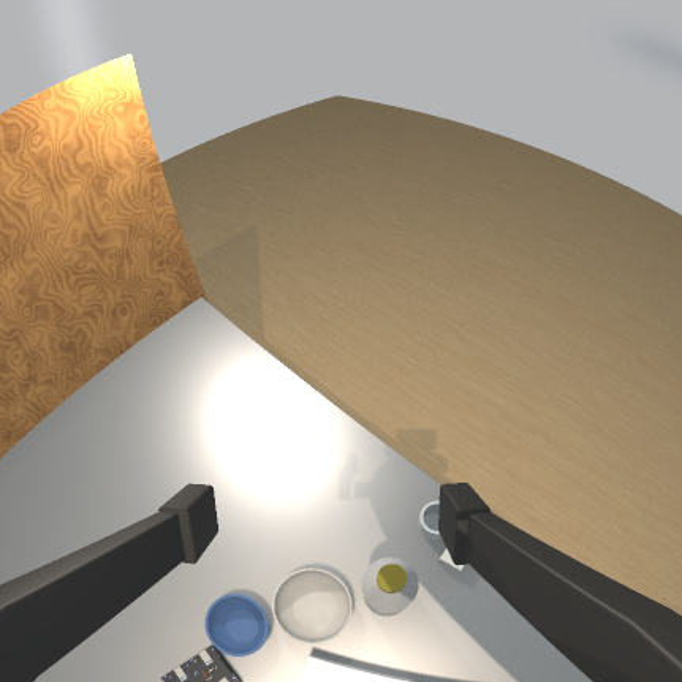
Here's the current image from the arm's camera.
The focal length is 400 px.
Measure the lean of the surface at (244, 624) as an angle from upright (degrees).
90
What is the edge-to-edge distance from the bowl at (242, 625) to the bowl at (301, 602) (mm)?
11
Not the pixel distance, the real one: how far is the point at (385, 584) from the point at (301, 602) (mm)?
211
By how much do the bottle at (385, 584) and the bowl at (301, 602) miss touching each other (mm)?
17
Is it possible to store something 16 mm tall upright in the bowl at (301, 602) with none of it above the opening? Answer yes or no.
yes
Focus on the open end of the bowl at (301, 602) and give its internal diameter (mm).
102
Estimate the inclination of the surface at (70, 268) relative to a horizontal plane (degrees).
90
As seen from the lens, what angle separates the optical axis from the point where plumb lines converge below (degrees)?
42
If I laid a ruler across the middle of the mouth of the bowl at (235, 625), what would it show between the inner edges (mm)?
84
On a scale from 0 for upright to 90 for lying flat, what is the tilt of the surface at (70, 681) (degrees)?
90
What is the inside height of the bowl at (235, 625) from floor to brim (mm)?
29
